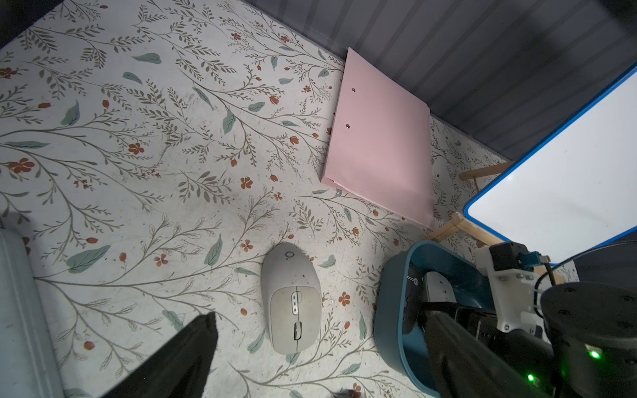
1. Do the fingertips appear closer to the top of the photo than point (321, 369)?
Yes.
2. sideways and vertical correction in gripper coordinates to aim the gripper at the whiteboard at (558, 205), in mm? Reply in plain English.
To line the gripper up with the whiteboard at (558, 205) in its own frame, it should move 331 millimeters to the right and 58 millimeters down.
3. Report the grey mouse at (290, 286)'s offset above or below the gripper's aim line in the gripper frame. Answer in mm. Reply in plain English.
In the end effector's frame, the vertical correction needed to align with the grey mouse at (290, 286) is 101 millimeters down.
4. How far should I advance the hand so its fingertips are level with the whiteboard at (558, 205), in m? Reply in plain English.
In the pointing direction, the distance still to close between the jaws and the whiteboard at (558, 205) is 0.207 meters.
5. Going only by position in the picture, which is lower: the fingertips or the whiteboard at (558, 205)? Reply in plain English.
In the picture, the fingertips appear lower than the whiteboard at (558, 205).
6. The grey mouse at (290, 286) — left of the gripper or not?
yes
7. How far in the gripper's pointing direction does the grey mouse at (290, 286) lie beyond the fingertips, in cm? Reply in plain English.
The grey mouse at (290, 286) lies ahead of the gripper tips, along the gripper axis, by 11.3 centimeters.
